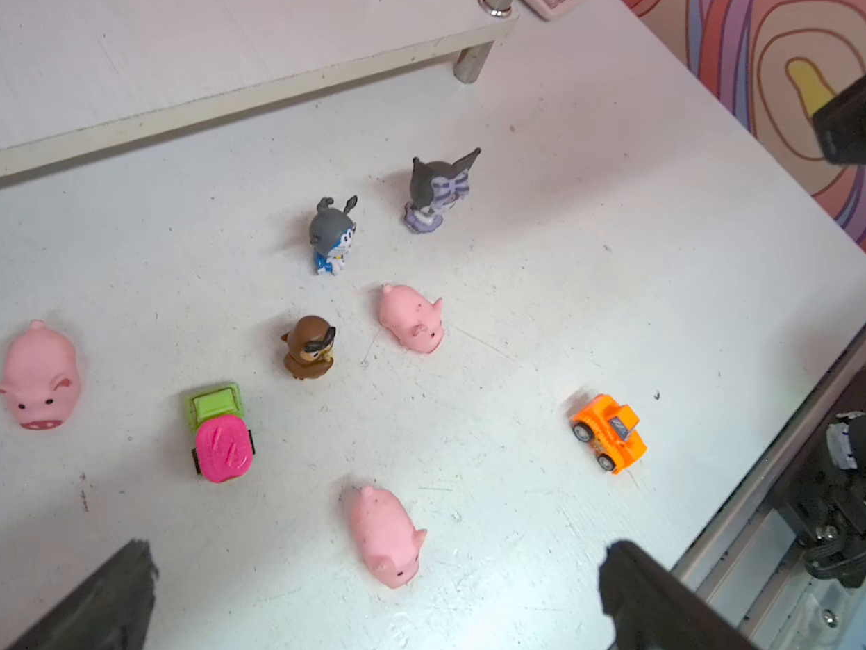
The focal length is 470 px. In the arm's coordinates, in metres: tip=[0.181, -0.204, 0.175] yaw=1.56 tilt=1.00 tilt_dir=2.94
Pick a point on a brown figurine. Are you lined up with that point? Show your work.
Brown figurine: at (311, 338)
Going straight down, the gripper lands at: (284, 576)
Gap right in the image ~ 0.001 m
Gap up in the image ~ 0.105 m
Image right, in the arm's axes = (cos(yaw), sin(yaw)) = (cos(1.56), sin(1.56)) = (0.011, 1.000)
Image up, in the arm's axes = (-sin(yaw), cos(yaw)) = (-1.000, 0.011)
Move = gap right * image right + gap up * image up = 0.001 * (0.011, 1.000) + 0.105 * (-1.000, 0.011) = (-0.105, 0.002) m
Target = tip + move = (0.181, -0.204) + (-0.105, 0.002) = (0.076, -0.202) m
Length of the move = sqrt((-0.105)**2 + 0.002**2) = 0.105 m
Lined up (within 0.02 m)? 0.105 >= 0.02, so no
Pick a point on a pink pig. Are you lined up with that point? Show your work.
Pink pig: at (42, 384)
Going straight down, the gripper lands at: (284, 576)
Gap right in the image ~ -0.126 m
Gap up in the image ~ 0.076 m
Image right, in the arm's axes = (cos(yaw), sin(yaw)) = (cos(1.56), sin(1.56)) = (0.011, 1.000)
Image up, in the arm's axes = (-sin(yaw), cos(yaw)) = (-1.000, 0.011)
Move = gap right * image right + gap up * image up = -0.126 * (0.011, 1.000) + 0.076 * (-1.000, 0.011) = (-0.077, -0.125) m
Target = tip + move = (0.181, -0.204) + (-0.077, -0.125) = (0.104, -0.329) m
Length of the move = sqrt((-0.077)**2 + (-0.125)**2) = 0.147 m
Lined up (within 0.02 m)? 0.147 >= 0.02, so no
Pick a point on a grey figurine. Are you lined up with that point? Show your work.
Grey figurine: at (329, 228)
Going straight down, the gripper lands at: (284, 576)
Gap right in the image ~ 0.007 m
Gap up in the image ~ 0.177 m
Image right, in the arm's axes = (cos(yaw), sin(yaw)) = (cos(1.56), sin(1.56)) = (0.011, 1.000)
Image up, in the arm's axes = (-sin(yaw), cos(yaw)) = (-1.000, 0.011)
Move = gap right * image right + gap up * image up = 0.007 * (0.011, 1.000) + 0.177 * (-1.000, 0.011) = (-0.177, 0.009) m
Target = tip + move = (0.181, -0.204) + (-0.177, 0.009) = (0.004, -0.195) m
Length of the move = sqrt((-0.177)**2 + 0.009**2) = 0.177 m
Lined up (within 0.02 m)? 0.177 >= 0.02, so no
